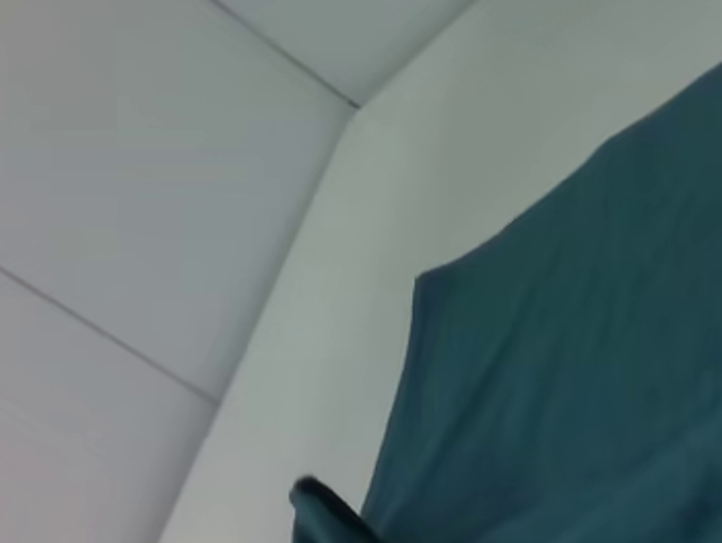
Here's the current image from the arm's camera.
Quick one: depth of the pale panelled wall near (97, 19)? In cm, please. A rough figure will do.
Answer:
118 cm.
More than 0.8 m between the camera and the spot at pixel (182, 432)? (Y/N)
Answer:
Y.
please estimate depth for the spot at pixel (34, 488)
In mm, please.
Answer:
986 mm.
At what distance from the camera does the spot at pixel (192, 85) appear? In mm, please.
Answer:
1213 mm.
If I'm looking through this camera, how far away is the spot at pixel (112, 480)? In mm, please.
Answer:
1023 mm.
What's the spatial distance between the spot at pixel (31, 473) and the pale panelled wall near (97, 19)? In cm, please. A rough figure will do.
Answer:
44 cm.
